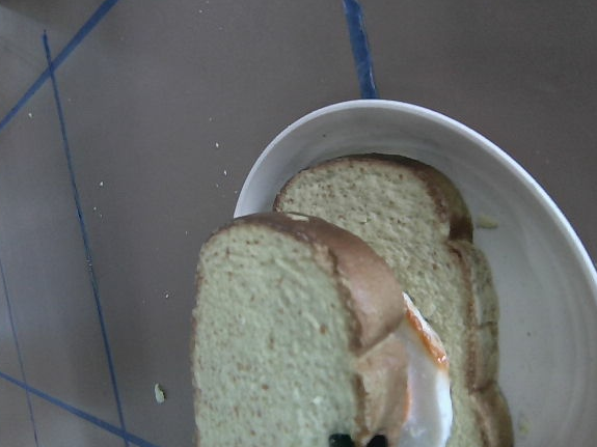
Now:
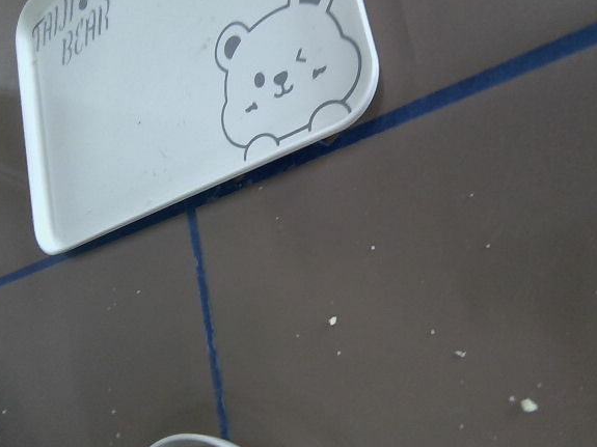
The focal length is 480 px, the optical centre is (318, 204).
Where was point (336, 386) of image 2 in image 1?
out of view
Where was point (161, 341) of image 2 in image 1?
[272, 29]
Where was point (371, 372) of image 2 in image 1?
out of view
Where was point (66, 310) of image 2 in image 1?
[150, 40]
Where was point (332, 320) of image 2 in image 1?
out of view
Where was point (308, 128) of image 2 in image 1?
out of view
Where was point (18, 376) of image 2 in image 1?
[109, 142]
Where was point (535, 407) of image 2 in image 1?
out of view
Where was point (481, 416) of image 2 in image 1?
out of view
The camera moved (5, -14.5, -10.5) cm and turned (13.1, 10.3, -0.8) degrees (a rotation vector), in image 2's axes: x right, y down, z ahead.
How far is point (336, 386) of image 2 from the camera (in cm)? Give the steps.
Match in image 1: out of view, so can't triangulate
Depth by eye ≈ 29.1 cm
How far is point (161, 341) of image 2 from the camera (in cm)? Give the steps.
Match in image 1: (272, 29)
Lens distortion: small
Corrected for the turn = (272, 29) rotated by (-13.1, -10.3, 0.8) degrees = (189, 141)
Shift in y = 141 - 341 = -200 px
Pixels from centre = 141 - 204 = -63 px
Depth = (focal length · move down - pixels from centre · move ahead) / shift = (480 · (-14.5) - (-63) · (-10.5)) / (-200) = (-6960 - 661.5) / (-200) = -7621.5 / (-200) = 38.1 cm
